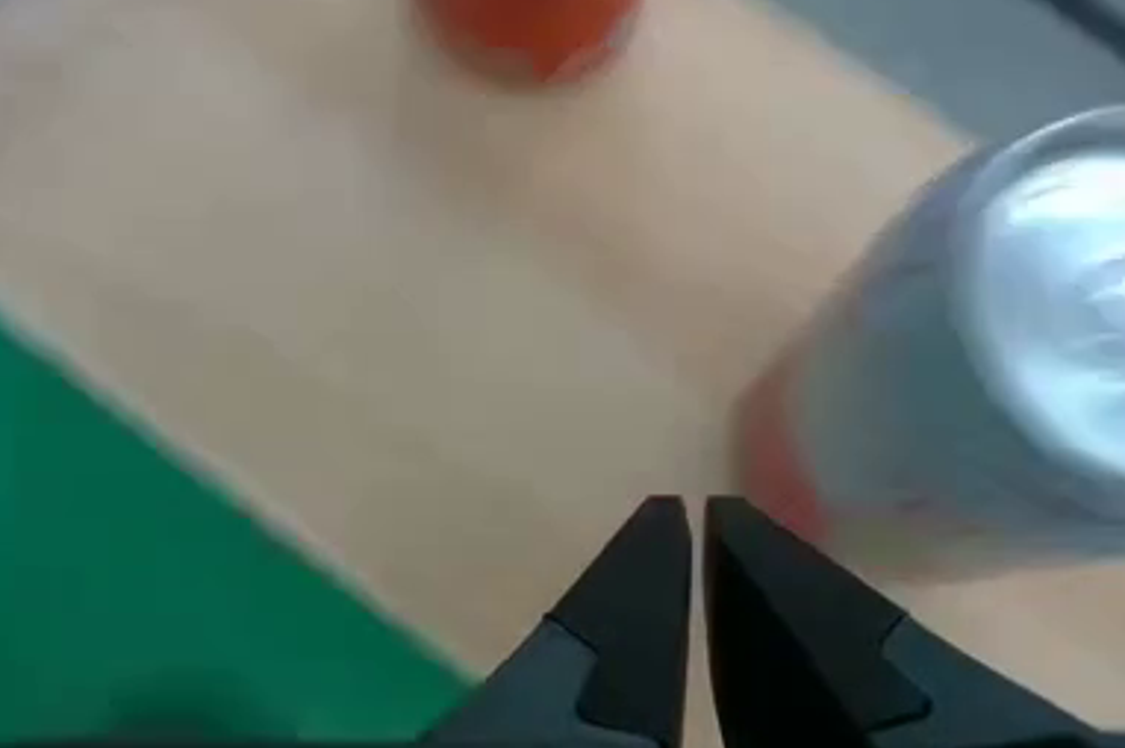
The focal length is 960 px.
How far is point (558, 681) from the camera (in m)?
0.07
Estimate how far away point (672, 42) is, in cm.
26.8
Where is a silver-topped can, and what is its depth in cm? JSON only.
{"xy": [1061, 375], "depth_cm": 12.4}
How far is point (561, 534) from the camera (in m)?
0.23
